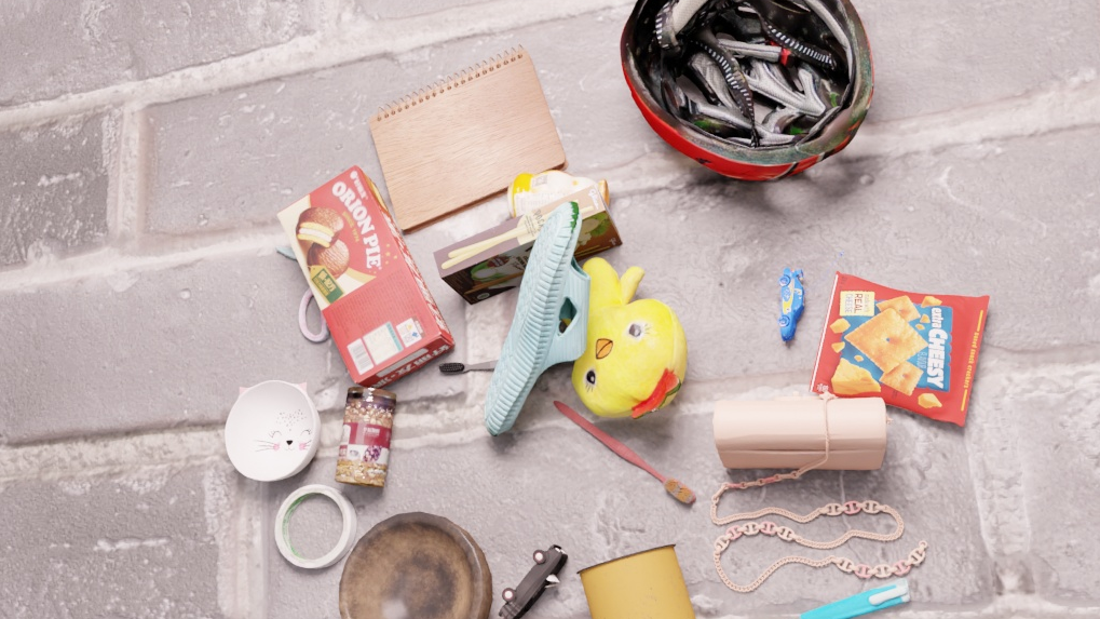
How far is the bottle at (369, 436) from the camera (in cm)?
110.2
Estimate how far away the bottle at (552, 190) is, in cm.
109.9
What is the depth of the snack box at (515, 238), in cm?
107.3
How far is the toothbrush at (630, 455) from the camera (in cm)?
104.0
